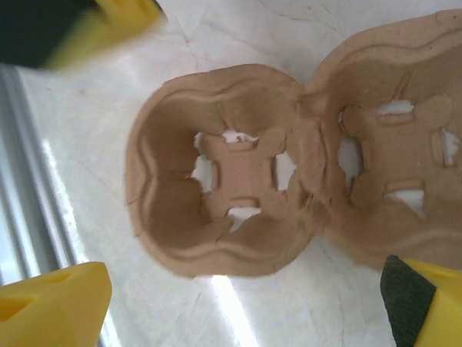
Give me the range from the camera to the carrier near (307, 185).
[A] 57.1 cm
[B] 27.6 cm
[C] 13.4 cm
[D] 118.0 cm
[C]
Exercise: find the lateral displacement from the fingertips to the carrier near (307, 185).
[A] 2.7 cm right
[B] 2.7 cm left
[A]
